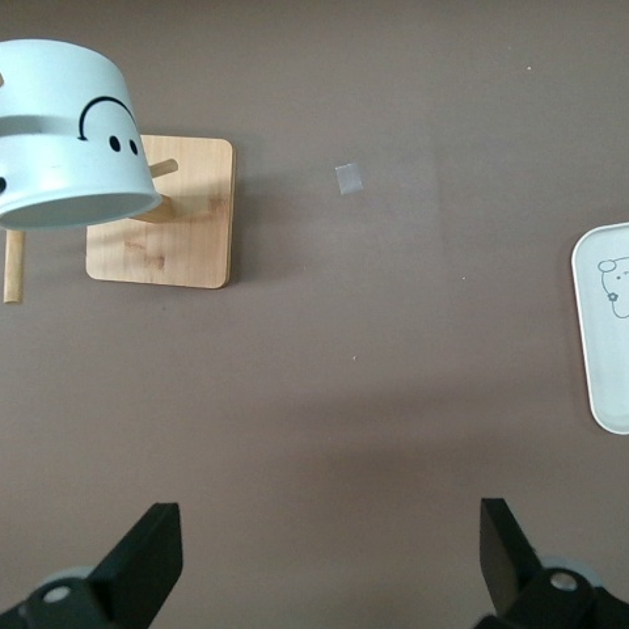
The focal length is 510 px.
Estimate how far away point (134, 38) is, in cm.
55.1
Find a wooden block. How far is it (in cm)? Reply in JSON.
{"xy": [182, 252], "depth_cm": 55.5}
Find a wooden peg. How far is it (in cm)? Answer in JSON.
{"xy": [13, 262], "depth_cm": 32.5}
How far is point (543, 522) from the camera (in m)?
0.552
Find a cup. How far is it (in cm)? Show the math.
Pixel: (54, 134)
Opposite edges: (42, 40), (53, 227)
Size in pixels = sqrt((53 - 42)^2 + (227 - 40)^2) = 187 px
Actual size: about 10.6 cm
Depth = focal length * actual size / size in pixels = 510 * 10.6 / 187 = 28.9 cm
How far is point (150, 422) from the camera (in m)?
0.579
